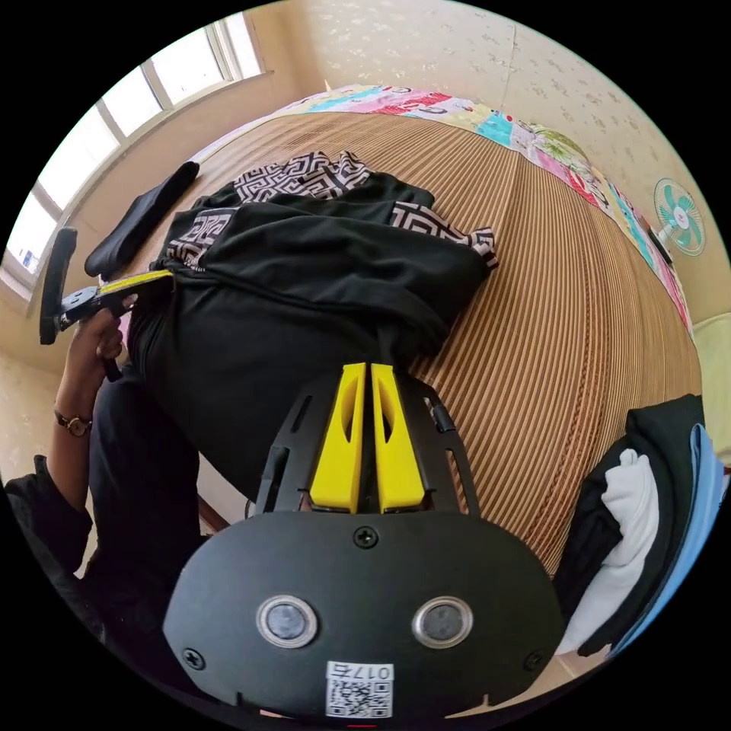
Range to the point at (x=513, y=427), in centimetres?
15.5 centimetres.
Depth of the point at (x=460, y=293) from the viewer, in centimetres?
I'd estimate 15.1 centimetres.
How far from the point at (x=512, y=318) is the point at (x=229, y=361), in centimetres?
The distance is about 26.0 centimetres.
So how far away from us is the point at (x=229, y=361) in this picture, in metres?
0.157 metres or so.
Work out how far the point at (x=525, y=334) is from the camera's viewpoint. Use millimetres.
Somewhere near 173 millimetres.
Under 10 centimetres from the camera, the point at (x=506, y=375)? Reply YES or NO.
NO
